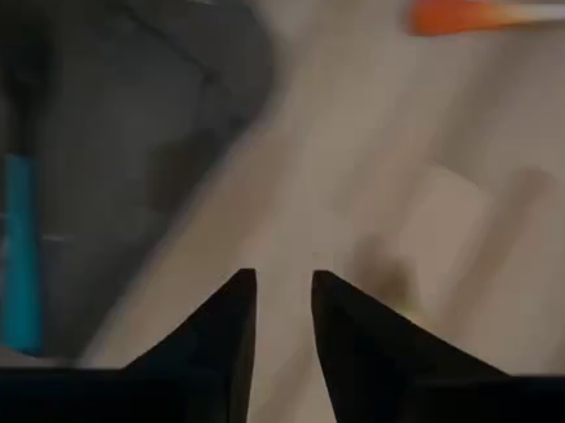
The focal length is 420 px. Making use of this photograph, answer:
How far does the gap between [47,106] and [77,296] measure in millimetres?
96

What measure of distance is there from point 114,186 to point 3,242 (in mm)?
61

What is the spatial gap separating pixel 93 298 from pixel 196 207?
0.233 ft

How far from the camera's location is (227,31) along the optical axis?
0.210 metres

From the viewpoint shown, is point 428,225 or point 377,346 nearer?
point 377,346

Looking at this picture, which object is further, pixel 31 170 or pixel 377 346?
pixel 31 170

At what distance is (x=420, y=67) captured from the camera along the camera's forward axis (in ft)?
0.758

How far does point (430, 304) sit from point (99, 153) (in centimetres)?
20.1

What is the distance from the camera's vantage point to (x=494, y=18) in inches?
9.18

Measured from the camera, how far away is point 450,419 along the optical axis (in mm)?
50

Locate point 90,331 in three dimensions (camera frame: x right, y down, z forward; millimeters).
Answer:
(-101, 63, 211)

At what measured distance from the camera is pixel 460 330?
0.833 ft

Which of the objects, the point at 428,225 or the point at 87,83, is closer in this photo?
the point at 87,83

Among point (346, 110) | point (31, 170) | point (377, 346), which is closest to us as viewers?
point (377, 346)

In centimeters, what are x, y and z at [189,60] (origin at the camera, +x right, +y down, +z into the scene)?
(-4.6, -7.6, 20.7)

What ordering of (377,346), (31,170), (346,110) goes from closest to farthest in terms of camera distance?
(377,346) < (31,170) < (346,110)

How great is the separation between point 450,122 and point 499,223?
0.218 ft

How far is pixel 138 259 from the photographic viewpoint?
21.3 cm

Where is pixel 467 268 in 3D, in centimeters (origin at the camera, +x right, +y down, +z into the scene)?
(10.7, 3.3, 25.0)

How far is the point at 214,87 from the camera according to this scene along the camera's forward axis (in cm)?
21.1

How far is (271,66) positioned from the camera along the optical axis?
21.6 cm

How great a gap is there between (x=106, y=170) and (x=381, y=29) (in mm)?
160

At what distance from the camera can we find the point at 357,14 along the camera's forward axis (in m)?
0.221
